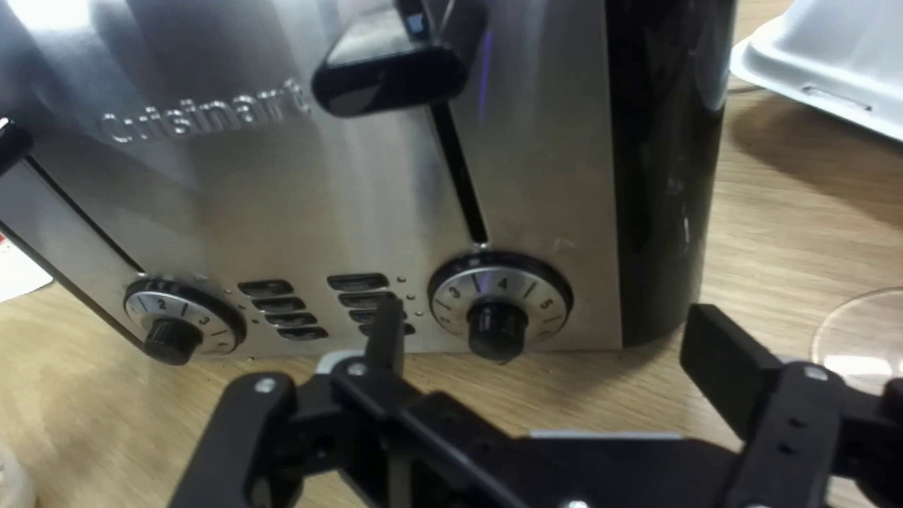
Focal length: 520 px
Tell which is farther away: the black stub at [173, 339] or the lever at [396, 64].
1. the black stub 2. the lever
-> 1
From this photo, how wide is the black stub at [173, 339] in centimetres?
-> 1.9 centimeters
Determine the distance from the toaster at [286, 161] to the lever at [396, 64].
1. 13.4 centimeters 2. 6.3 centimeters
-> 2
